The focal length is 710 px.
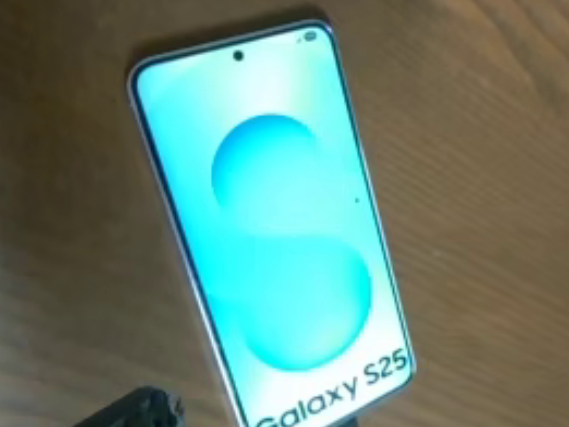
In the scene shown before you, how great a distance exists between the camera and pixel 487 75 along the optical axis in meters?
0.282

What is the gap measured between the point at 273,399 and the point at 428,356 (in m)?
0.071

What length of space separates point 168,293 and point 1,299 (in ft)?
0.154

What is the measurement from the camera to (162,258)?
9.60 inches

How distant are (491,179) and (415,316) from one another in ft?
0.217

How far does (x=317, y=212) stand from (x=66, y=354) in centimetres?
8.8

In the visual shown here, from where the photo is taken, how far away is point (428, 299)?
0.947 ft

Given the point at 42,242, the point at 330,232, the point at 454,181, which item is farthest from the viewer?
the point at 454,181

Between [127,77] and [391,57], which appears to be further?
[391,57]

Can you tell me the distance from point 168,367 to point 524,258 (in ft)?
0.513

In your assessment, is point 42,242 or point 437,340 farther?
point 437,340

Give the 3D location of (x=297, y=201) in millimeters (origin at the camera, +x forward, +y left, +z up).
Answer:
(249, -6, 4)

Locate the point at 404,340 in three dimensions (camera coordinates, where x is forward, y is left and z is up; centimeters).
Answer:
(27.7, -4.7, -5.0)

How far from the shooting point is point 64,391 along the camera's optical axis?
0.786 ft

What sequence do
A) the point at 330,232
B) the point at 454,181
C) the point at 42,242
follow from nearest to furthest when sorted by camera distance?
the point at 42,242
the point at 330,232
the point at 454,181

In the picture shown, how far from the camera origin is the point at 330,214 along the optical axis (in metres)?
0.254

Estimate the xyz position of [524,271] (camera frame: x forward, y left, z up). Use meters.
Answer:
(0.307, -0.108, -0.027)

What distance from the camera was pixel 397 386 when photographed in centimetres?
28.0

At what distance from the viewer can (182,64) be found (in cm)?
22.9

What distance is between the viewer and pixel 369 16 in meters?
0.258

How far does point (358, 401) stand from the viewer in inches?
10.77

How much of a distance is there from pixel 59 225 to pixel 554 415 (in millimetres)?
238
